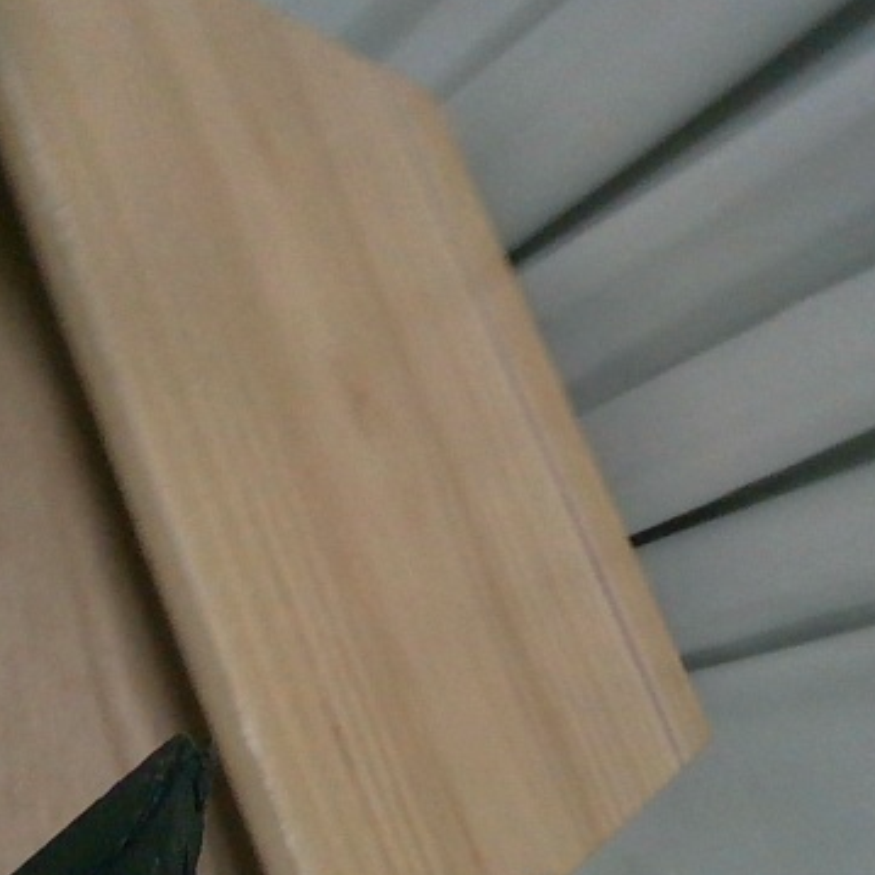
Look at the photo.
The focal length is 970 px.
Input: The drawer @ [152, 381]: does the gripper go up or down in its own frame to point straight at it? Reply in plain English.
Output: In the gripper frame, pointing straight at the drawer @ [152, 381] requires the gripper to move down.
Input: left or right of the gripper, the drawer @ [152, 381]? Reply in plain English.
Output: Measured against the claw, the drawer @ [152, 381] lies left.
